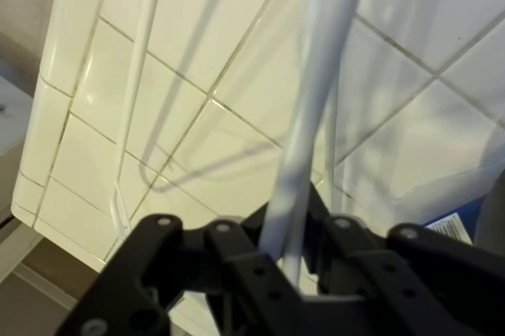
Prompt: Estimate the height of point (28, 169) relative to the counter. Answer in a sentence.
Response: It's 0.0 centimetres up.

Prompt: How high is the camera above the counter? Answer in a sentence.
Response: The camera is at 26.2 centimetres.

